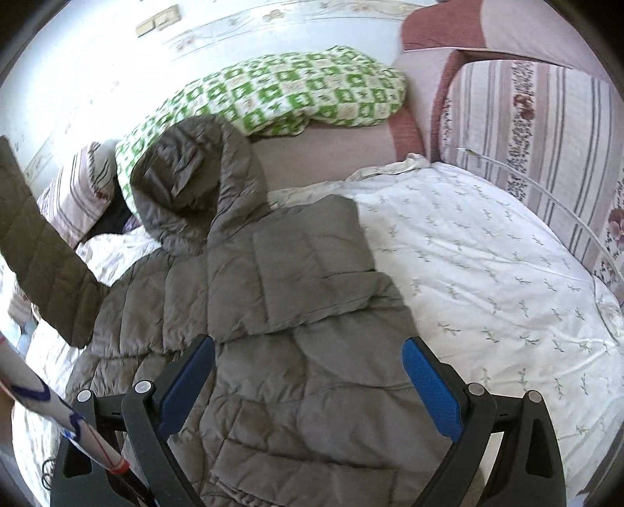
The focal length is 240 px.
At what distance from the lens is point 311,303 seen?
238mm

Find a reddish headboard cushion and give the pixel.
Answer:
(440, 31)

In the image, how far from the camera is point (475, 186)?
395 mm

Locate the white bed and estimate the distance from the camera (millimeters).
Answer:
(487, 281), 252 millimeters

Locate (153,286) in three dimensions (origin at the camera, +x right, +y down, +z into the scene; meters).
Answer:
(-0.232, 0.025, 0.307)

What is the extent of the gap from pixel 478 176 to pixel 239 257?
1.733ft

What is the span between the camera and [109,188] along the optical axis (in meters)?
0.49

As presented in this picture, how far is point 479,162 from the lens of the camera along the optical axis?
1.299 ft

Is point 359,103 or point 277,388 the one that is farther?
point 359,103

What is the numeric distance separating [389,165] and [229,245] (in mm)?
414

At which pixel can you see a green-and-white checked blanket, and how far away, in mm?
(281, 93), 368 mm

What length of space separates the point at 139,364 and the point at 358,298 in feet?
0.93

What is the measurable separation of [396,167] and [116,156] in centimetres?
74.2

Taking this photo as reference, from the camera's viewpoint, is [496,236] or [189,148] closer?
[496,236]

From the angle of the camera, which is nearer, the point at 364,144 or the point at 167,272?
the point at 167,272

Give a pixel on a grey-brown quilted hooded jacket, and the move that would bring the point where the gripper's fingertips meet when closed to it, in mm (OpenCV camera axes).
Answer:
[296,351], offset (-12, 42, 92)

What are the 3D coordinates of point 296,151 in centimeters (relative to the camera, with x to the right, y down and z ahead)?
(-2.6, -26.6, 49.7)

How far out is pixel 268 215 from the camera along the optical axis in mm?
416

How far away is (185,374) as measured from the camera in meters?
0.08

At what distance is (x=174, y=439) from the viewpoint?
0.16 metres

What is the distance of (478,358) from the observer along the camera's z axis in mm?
187

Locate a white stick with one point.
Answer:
[58,413]
